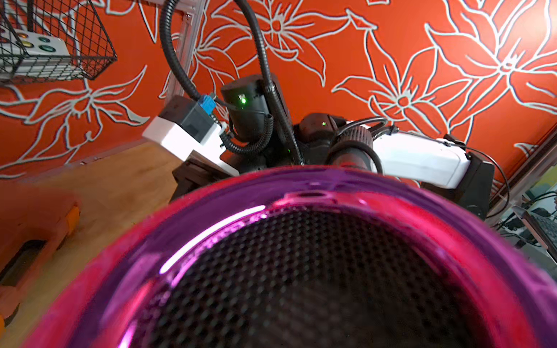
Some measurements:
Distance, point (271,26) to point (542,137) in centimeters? 81.4 centimeters
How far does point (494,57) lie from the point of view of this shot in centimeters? 55.4 centimeters
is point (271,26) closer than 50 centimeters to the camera nope
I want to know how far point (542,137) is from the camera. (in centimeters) 55.5 centimeters
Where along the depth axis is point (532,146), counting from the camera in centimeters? 56.7 centimeters
